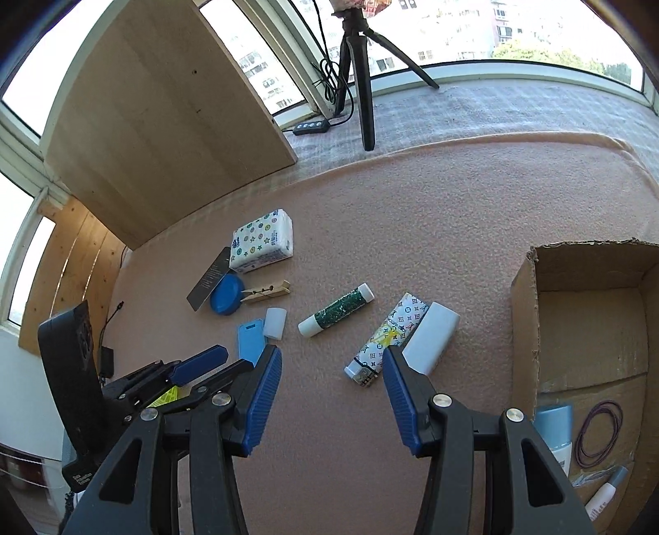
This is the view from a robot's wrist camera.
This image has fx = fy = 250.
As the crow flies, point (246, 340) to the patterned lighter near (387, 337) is six inches.
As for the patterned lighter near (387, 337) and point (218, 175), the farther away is point (218, 175).
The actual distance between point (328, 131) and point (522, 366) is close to sixteen inches.
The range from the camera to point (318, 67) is eleven inches.
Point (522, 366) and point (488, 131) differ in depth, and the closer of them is point (522, 366).
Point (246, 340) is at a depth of ten inches.
